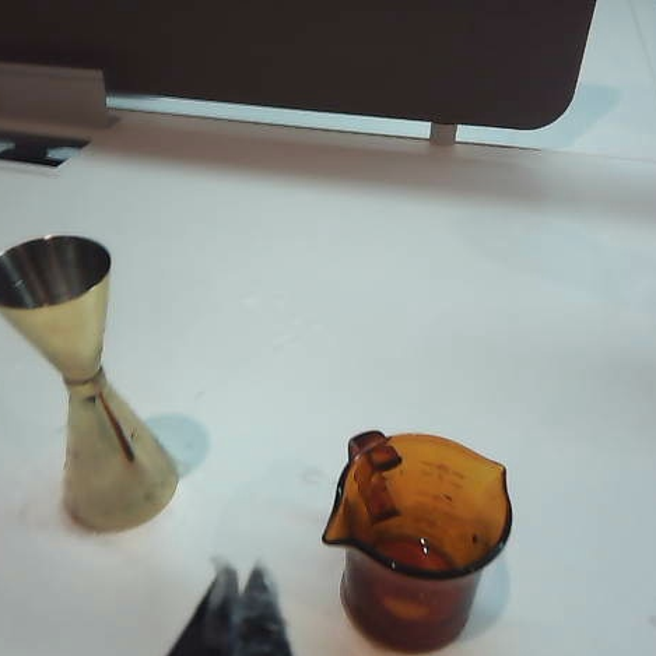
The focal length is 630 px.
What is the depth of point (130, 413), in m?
0.273
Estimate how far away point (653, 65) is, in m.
0.739
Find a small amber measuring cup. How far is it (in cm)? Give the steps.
Location: (421, 518)
Opposite edges: (385, 643), (442, 439)
Size in pixels = √((442 - 385)² + (643 - 439)²) = 212 px
Actual size ≈ 7.8 cm
Distance = focal length · actual size / size in pixels = 630 · 7.8 / 212 = 23.2 cm
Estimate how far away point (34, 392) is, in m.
0.345
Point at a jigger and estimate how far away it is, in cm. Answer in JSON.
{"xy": [48, 283], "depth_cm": 22.0}
